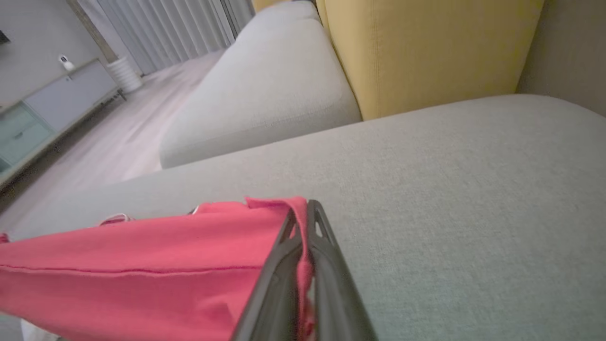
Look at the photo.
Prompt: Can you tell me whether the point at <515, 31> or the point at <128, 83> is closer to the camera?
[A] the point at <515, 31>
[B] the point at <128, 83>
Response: A

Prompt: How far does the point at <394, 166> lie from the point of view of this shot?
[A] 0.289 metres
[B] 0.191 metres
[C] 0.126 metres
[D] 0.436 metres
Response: A

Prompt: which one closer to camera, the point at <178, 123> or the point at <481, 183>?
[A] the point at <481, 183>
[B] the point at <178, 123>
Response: A

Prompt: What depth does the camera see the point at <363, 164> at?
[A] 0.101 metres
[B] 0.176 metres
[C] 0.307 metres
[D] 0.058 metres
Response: C

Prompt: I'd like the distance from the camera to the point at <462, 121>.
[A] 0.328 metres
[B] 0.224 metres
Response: A

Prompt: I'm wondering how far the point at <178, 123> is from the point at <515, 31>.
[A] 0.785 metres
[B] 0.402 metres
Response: A

